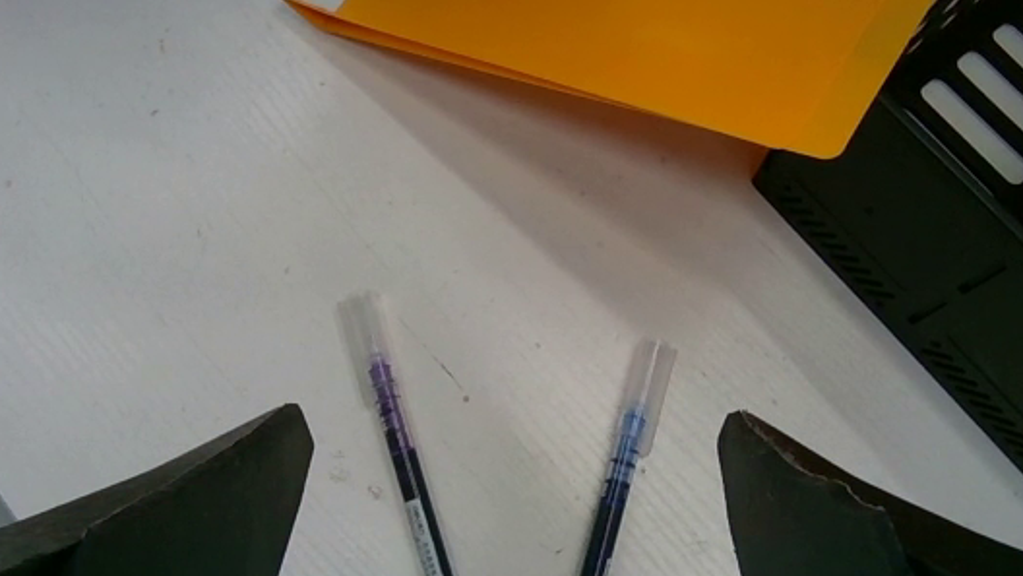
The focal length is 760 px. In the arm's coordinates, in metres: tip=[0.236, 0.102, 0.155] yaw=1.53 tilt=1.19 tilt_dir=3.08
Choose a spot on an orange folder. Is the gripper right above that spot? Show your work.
Orange folder: at (741, 2)
Spot straight below the gripper: (514, 502)
Gap right in the image ~ 0.074 m
Gap up in the image ~ 0.157 m
Image right, in the arm's axes = (cos(yaw), sin(yaw)) = (cos(1.53), sin(1.53)) = (0.041, 0.999)
Image up, in the arm's axes = (-sin(yaw), cos(yaw)) = (-0.999, 0.041)
Move = gap right * image right + gap up * image up = 0.074 * (0.041, 0.999) + 0.157 * (-0.999, 0.041) = (-0.154, 0.080) m
Goal = tip + move = (0.236, 0.102) + (-0.154, 0.080) = (0.082, 0.182) m
Length of the move = sqrt((-0.154)**2 + 0.080**2) = 0.174 m
Lined up (within 0.02 m)? 0.174 >= 0.02, so no
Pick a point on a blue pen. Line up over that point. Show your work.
Blue pen: at (653, 361)
Spot straight below the gripper: (514, 502)
Gap right in the image ~ 0.054 m
Gap up in the image ~ 0.054 m
Image right, in the arm's axes = (cos(yaw), sin(yaw)) = (cos(1.53), sin(1.53)) = (0.041, 0.999)
Image up, in the arm's axes = (-sin(yaw), cos(yaw)) = (-0.999, 0.041)
Move = gap right * image right + gap up * image up = 0.054 * (0.041, 0.999) + 0.054 * (-0.999, 0.041) = (-0.052, 0.056) m
Goal = tip + move = (0.236, 0.102) + (-0.052, 0.056) = (0.184, 0.158) m
Length of the move = sqrt((-0.052)**2 + 0.056**2) = 0.076 m
Lined up to begin with (within 0.02 m)? 0.076 >= 0.02, so no
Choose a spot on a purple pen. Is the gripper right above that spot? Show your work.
Purple pen: at (365, 305)
Spot straight below the gripper: (514, 502)
Gap right in the image ~ -0.061 m
Gap up in the image ~ 0.076 m
Image right, in the arm's axes = (cos(yaw), sin(yaw)) = (cos(1.53), sin(1.53)) = (0.041, 0.999)
Image up, in the arm's axes = (-sin(yaw), cos(yaw)) = (-0.999, 0.041)
Move = gap right * image right + gap up * image up = -0.061 * (0.041, 0.999) + 0.076 * (-0.999, 0.041) = (-0.078, -0.058) m
Goal = tip + move = (0.236, 0.102) + (-0.078, -0.058) = (0.158, 0.044) m
Length of the move = sqrt((-0.078)**2 + (-0.058)**2) = 0.097 m
Lined up (within 0.02 m)? 0.097 >= 0.02, so no
